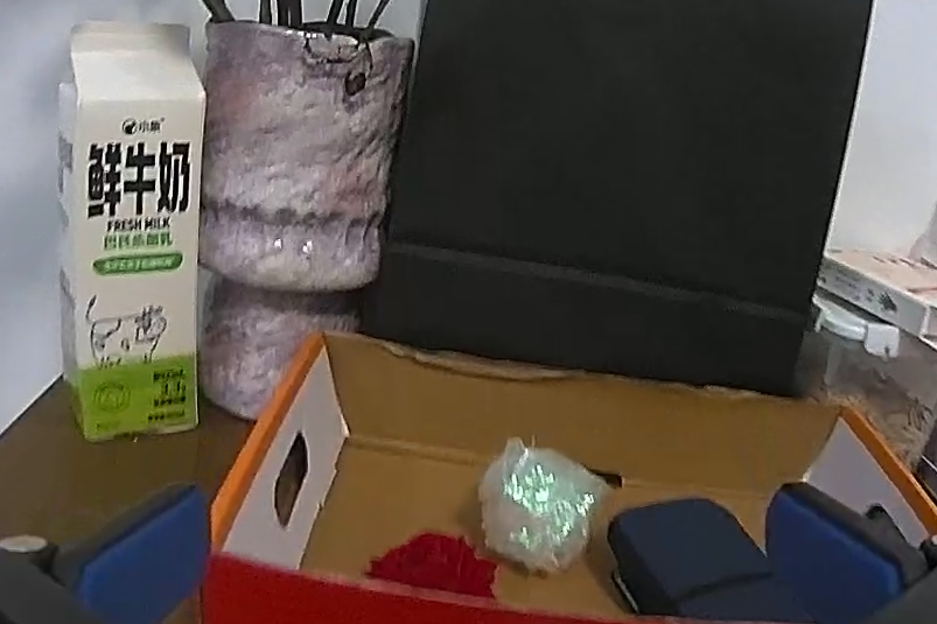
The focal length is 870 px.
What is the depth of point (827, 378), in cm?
50.6
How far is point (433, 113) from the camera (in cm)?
47.4
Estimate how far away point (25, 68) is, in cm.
56.7
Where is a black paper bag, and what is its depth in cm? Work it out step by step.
Location: (621, 149)
Opposite edges: (407, 113), (833, 198)
Size in the image = sqrt((833 - 407)^2 + (198 - 113)^2) = 434 px
Actual size: about 24.6 cm
Depth = focal length * actual size / size in the image = 870 * 24.6 / 434 = 49.3 cm
